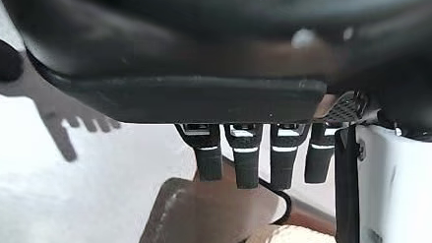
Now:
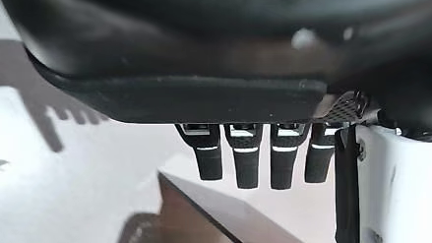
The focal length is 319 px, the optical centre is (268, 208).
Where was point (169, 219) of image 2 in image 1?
[201, 188]
